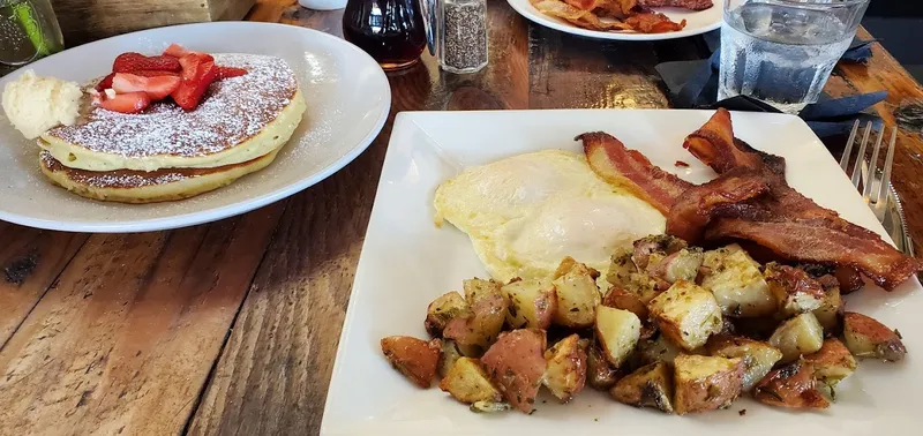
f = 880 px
| width (the silver fork) | 1 inch. |
| further back: the sliced strawberry at pixel (145, 84) or the roasted potato cube at pixel (517, 366) | The sliced strawberry. |
| max dimension of the fried egg | 5 inches. |
| distance camera to the pancake stack | 19 inches. |
